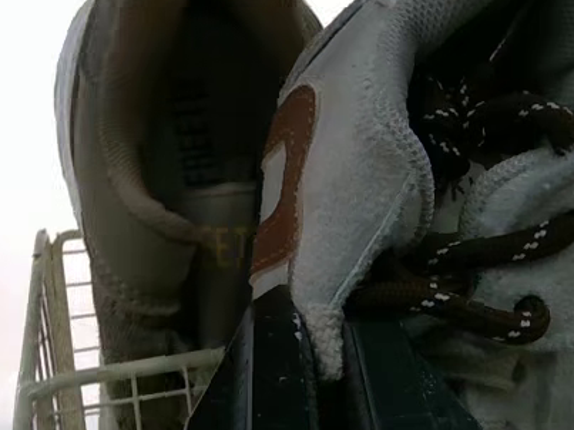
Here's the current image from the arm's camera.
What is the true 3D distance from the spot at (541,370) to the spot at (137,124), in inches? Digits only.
3.9

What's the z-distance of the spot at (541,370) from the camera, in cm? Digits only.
8.9

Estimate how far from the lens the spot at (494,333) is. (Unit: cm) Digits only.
8.2

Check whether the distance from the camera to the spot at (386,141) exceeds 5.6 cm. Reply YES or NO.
YES

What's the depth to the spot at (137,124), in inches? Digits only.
5.3

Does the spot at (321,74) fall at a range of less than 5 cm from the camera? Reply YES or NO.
NO

